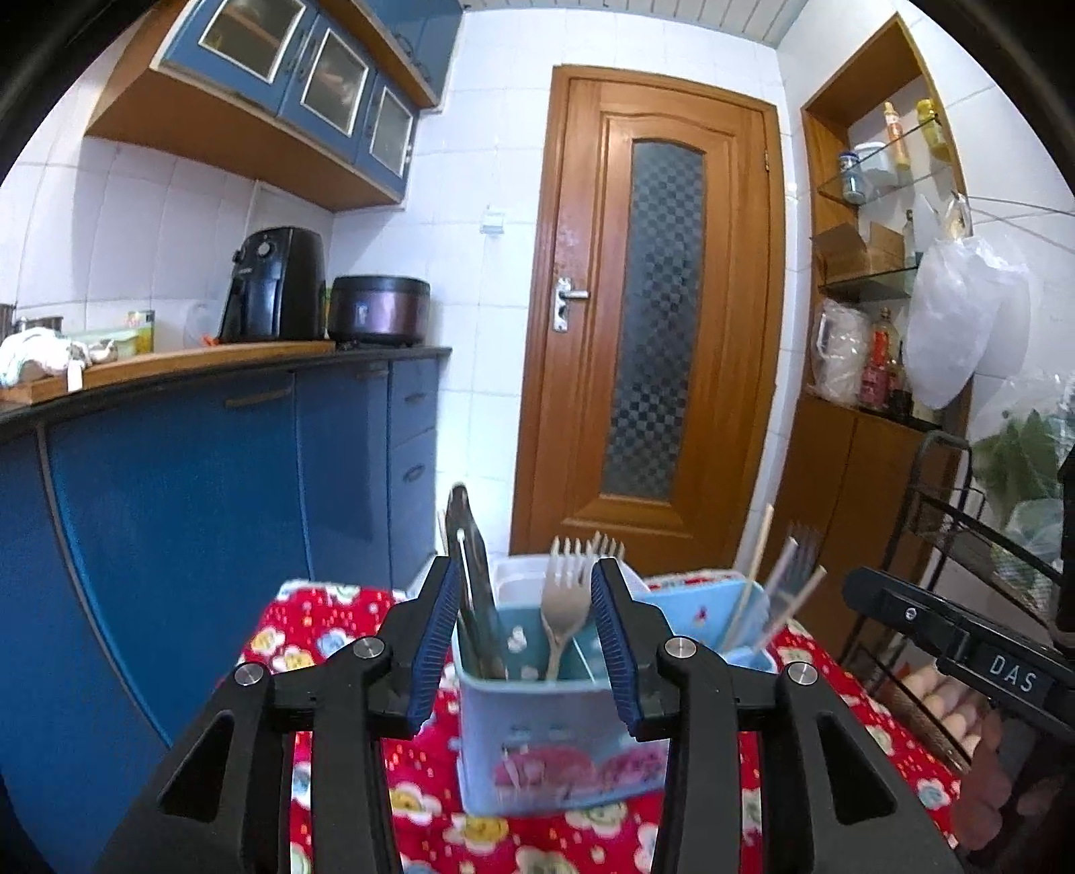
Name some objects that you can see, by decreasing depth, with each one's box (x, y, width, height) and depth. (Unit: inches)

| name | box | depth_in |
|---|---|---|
| brown wooden door | [512, 71, 272, 502] | 50.1 |
| white plastic bag | [812, 299, 57, 107] | 36.4 |
| black air fryer | [219, 227, 106, 116] | 28.4 |
| metal fork | [541, 537, 54, 145] | 8.2 |
| metal tongs | [444, 483, 63, 197] | 7.6 |
| light blue utensil holder | [453, 580, 324, 237] | 6.4 |

